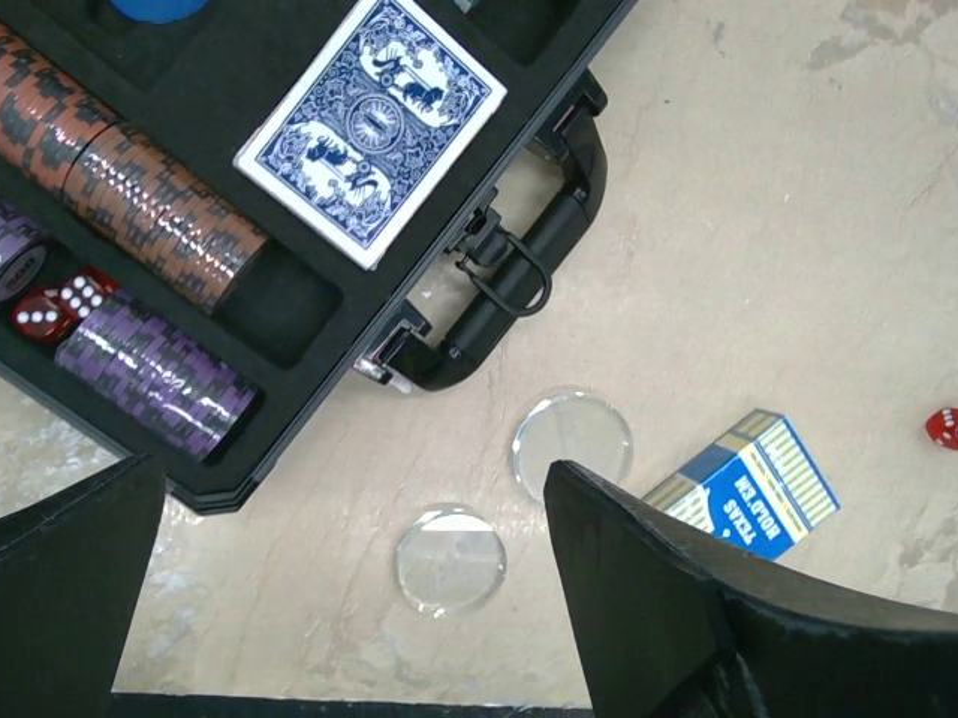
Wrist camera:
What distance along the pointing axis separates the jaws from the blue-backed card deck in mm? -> Looks like 146 millimetres.
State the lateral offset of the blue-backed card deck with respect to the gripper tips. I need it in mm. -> For the blue-backed card deck: 6 millimetres left.
